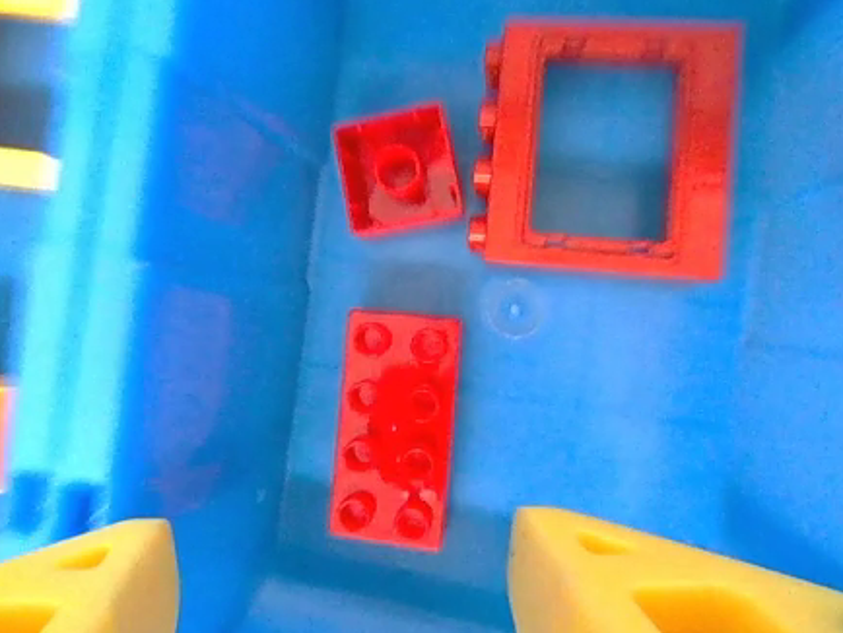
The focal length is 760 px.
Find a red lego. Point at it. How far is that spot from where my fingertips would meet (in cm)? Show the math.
Where the fingertips would meet: pixel (341, 548), depth ≈ 9.3 cm
Red lego: pixel (397, 404), depth ≈ 20.8 cm
Ahead = object depth − fingertip depth = 20.8 − 9.3 = 11.5 cm
Right of the fingertips ≈ 1.7 cm
Down from the fingertips ≈ 0.4 cm
Distance = √(ahead² + right² + down²) = √(11.5² + 1.7² + 0.4²) = 11.6 cm
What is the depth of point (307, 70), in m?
0.20
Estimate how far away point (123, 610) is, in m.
0.07
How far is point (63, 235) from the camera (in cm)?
13.3
